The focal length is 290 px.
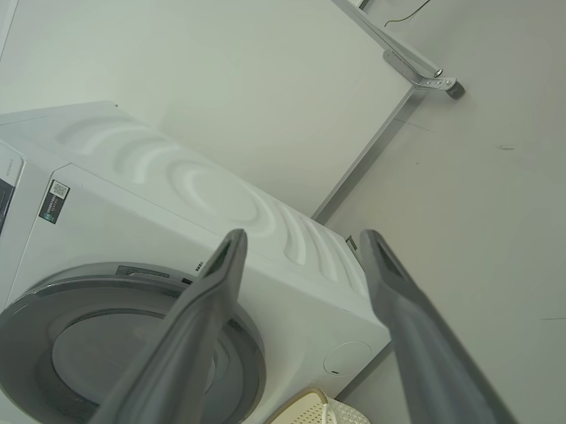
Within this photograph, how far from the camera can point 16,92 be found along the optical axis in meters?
0.813

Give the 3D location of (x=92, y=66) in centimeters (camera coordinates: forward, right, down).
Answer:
(82.1, -52.9, -40.3)

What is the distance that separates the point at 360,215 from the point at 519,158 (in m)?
0.483

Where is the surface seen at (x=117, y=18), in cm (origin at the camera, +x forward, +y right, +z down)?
(78.8, -43.8, -51.3)

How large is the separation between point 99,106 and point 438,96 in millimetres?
999

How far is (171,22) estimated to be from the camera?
0.811 m

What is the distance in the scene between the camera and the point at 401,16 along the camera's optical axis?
168.7 centimetres

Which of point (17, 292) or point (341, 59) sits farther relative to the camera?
point (341, 59)

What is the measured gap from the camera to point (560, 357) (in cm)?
35.7

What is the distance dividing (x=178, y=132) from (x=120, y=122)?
227 mm

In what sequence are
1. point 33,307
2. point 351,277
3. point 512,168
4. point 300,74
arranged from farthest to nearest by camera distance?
point 300,74 → point 351,277 → point 512,168 → point 33,307

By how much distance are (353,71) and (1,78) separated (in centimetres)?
100.7

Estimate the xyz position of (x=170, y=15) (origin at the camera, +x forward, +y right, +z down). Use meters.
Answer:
(0.803, -0.302, -0.530)

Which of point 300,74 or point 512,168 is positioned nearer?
point 512,168

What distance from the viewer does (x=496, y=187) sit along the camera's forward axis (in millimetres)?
593

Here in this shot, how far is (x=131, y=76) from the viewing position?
0.845 m

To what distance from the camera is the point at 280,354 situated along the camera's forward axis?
0.560 metres

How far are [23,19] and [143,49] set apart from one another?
0.977ft

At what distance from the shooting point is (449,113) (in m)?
0.860

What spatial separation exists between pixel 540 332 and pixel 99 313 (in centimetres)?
69.6

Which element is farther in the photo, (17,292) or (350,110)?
(350,110)

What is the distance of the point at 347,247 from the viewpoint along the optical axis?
3.143 feet

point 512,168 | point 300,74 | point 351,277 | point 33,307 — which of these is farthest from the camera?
point 300,74
